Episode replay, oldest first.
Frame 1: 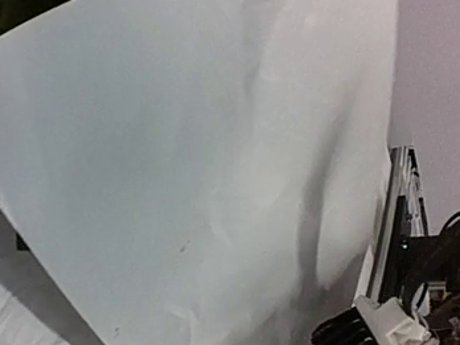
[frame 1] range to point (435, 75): 59cm
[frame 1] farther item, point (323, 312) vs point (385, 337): point (323, 312)
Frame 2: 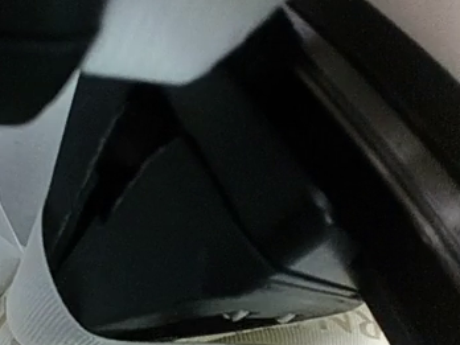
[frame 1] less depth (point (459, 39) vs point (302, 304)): point (302, 304)
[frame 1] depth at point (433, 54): 57cm
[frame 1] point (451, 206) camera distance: 72cm
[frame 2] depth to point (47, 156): 18cm
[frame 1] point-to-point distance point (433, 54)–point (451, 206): 28cm
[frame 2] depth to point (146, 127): 7cm
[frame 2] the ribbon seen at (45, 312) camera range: 8cm
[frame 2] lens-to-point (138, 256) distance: 6cm
